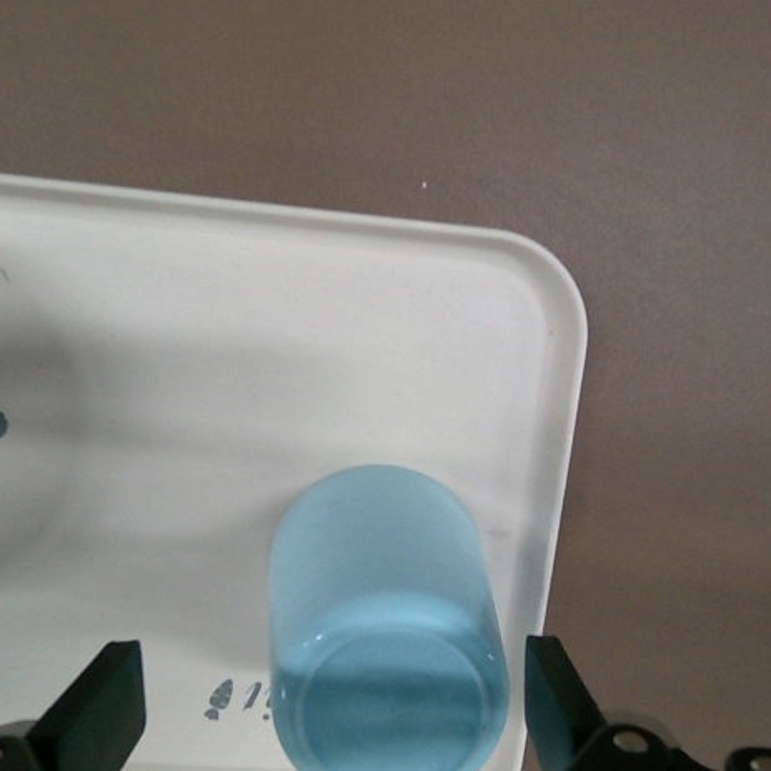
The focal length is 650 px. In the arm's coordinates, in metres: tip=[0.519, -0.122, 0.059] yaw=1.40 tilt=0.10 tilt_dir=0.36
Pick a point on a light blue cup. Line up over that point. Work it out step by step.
Light blue cup: at (390, 666)
Where the gripper would land: (337, 650)
Gap right in the picture ~ 0.012 m
Gap up in the picture ~ 0.012 m (measured parallel to the ground, though from here the point appears below the landing spot)
Picture right, in the arm's axes = (cos(yaw), sin(yaw)) = (cos(1.40), sin(1.40)) = (0.170, 0.985)
Picture up, in the arm's axes = (-sin(yaw), cos(yaw)) = (-0.985, 0.170)
Move = gap right * picture right + gap up * picture up = 0.012 * (0.170, 0.985) + 0.012 * (-0.985, 0.170) = (-0.010, 0.014) m
Goal = tip + move = (0.519, -0.122) + (-0.010, 0.014) = (0.509, -0.108) m
Distance to move = sqrt((-0.010)**2 + 0.014**2) = 0.017 m
Already lined up (within 0.02 m)? 0.017 < 0.02, so yes
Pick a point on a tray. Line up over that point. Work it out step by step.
Tray: at (175, 358)
Where the gripper would land: (337, 650)
Gap right in the picture ~ -0.052 m
Gap up in the picture ~ 0.070 m
Picture right, in the arm's axes = (cos(yaw), sin(yaw)) = (cos(1.40), sin(1.40)) = (0.170, 0.985)
Picture up, in the arm's axes = (-sin(yaw), cos(yaw)) = (-0.985, 0.170)
Move = gap right * picture right + gap up * picture up = -0.052 * (0.170, 0.985) + 0.070 * (-0.985, 0.170) = (-0.078, -0.039) m
Goal = tip + move = (0.519, -0.122) + (-0.078, -0.039) = (0.441, -0.161) m
Distance to move = sqrt((-0.078)**2 + (-0.039)**2) = 0.087 m
Already lined up (within 0.02 m)? 0.087 >= 0.02, so no
